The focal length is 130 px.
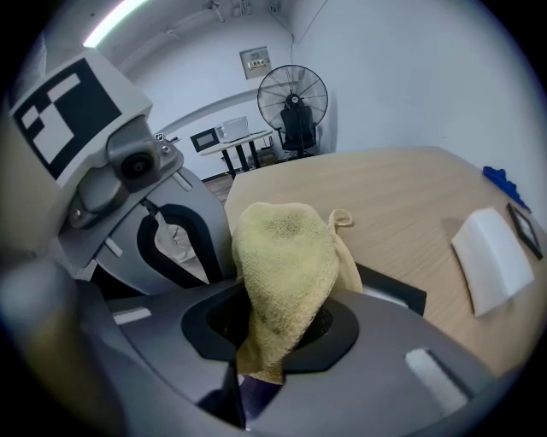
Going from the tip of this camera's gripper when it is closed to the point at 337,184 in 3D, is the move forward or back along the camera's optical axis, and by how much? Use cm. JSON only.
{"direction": "forward", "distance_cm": 12.5}

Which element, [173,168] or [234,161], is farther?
[234,161]

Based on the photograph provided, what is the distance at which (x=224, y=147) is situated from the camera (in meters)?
1.229

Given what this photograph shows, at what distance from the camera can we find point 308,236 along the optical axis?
8.7cm

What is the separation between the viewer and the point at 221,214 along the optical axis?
9.6cm

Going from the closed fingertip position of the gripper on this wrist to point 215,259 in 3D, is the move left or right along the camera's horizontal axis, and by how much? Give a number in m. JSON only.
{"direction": "left", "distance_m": 0.038}

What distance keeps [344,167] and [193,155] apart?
2.933m

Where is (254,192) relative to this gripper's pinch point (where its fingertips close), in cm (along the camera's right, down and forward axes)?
(-3.7, -10.1, 17.2)

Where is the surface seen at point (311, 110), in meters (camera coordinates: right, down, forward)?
(0.468, -1.309, 1.332)

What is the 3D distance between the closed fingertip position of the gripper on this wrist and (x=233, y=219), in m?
0.139

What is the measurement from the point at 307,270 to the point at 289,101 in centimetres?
183.5

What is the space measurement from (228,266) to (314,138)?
2238 millimetres

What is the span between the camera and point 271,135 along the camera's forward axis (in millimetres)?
2141

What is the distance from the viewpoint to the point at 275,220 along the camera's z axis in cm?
9.4

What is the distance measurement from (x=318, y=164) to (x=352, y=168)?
8.8cm

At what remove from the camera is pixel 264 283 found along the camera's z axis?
71 millimetres

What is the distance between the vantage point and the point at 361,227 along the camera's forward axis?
0.487ft

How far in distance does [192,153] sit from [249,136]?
5.503ft

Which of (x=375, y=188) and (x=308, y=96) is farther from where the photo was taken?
(x=308, y=96)

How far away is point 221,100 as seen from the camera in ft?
5.724

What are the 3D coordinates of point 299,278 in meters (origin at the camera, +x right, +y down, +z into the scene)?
(0.015, 0.038, 0.070)

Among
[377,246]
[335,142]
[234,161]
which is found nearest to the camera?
[377,246]

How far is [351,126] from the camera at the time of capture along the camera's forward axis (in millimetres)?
1057

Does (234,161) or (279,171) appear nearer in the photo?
(279,171)

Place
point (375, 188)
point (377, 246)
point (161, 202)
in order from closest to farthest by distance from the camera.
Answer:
point (161, 202)
point (377, 246)
point (375, 188)

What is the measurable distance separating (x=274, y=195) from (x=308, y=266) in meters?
0.192

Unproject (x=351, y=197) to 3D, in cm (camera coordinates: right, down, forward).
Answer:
(12.9, -2.8, 19.5)
